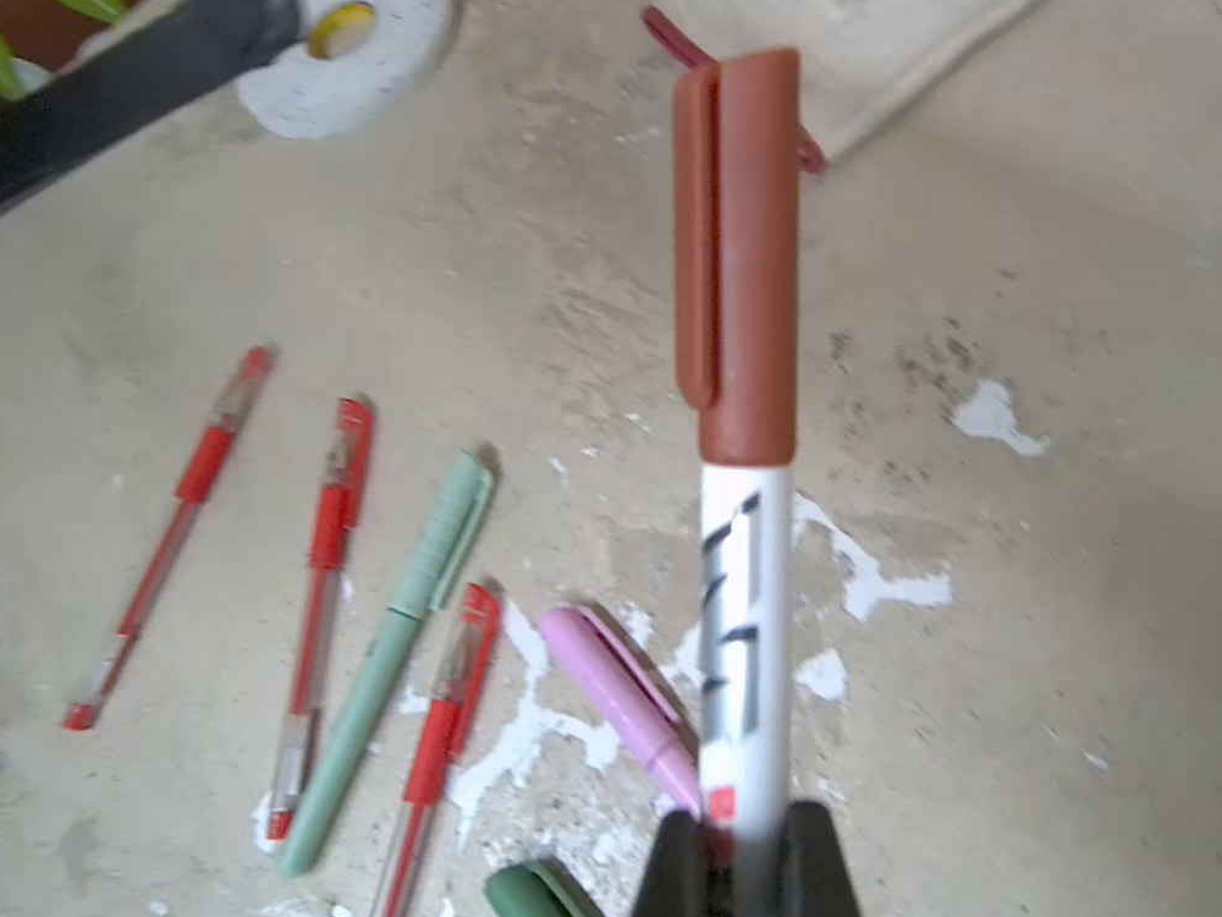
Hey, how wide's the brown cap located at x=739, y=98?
0.5 in
